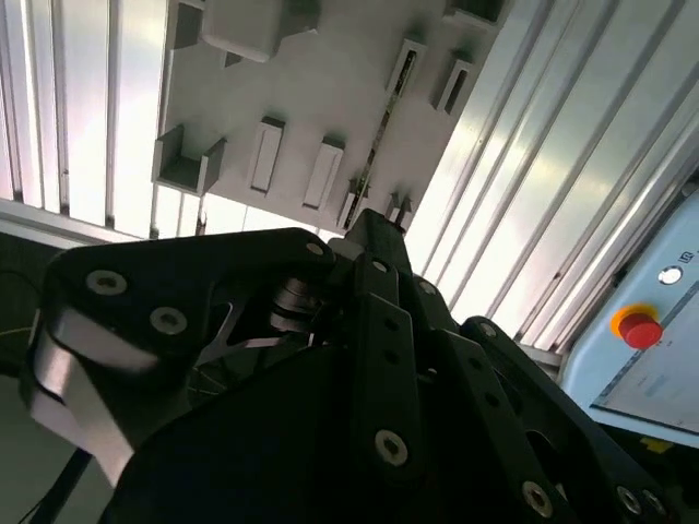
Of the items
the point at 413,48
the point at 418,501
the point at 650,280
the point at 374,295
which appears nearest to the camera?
the point at 418,501

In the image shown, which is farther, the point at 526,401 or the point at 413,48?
the point at 413,48

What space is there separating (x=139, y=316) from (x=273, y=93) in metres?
0.270

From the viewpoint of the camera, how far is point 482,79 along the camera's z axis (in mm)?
306

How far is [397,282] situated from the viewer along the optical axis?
4.84 inches

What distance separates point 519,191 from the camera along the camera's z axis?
0.348 meters

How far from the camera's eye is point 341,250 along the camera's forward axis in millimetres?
133

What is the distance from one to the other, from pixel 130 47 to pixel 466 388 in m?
0.334

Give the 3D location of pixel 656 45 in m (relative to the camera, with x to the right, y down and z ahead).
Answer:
(0.209, -0.145, 0.290)

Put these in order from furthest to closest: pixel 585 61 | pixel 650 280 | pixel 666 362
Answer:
pixel 666 362 > pixel 650 280 > pixel 585 61

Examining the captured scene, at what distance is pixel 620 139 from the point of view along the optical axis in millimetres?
323

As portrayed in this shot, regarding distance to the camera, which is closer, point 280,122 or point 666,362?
point 280,122

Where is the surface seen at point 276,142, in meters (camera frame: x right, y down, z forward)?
(-0.052, -0.086, 0.320)

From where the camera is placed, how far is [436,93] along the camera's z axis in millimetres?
302

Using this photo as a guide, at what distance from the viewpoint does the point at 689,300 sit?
0.355 metres

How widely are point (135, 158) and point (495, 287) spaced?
33.0 centimetres

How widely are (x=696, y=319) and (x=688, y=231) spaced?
0.094 meters

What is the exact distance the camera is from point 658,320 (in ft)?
1.191

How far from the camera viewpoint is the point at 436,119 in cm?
31.4

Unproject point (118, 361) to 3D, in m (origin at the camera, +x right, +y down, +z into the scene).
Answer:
(-0.038, 0.017, 0.071)

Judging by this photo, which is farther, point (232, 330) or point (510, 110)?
point (510, 110)

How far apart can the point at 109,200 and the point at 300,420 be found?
36.8 centimetres
